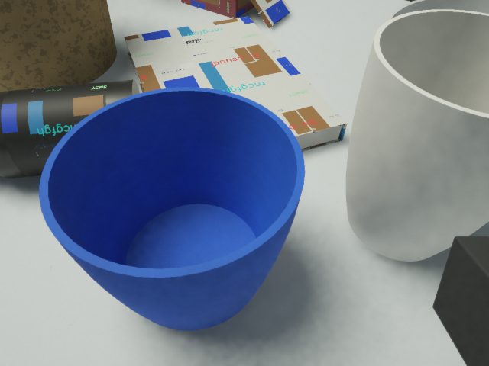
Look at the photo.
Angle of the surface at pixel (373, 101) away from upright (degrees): 1
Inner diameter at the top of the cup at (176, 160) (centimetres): 9.3
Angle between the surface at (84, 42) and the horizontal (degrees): 87
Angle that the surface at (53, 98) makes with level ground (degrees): 9
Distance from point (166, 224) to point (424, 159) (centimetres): 13.7
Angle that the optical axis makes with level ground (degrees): 48
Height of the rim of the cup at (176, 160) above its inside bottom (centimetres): 7.2
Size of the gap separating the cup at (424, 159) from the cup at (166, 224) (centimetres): 3.1
